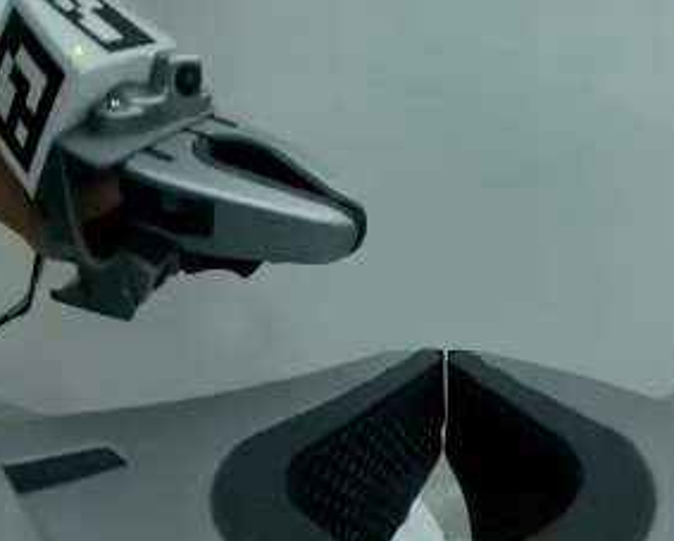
Depth of the spot at pixel (596, 213) from the viewer in centimeters? Digits only.
Answer:
31.4
Can you tell if the spot at pixel (622, 265) is more than 17 cm away from the camera?
Answer:
yes
Give me the depth of the spot at pixel (303, 203). Use centimeters. Digits only.
Answer:
17.0
